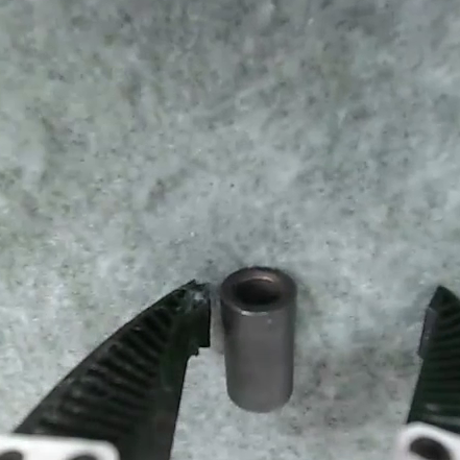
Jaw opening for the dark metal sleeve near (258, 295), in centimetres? approx. 1.7 centimeters
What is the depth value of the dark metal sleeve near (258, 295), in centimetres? approx. 11.4 centimeters
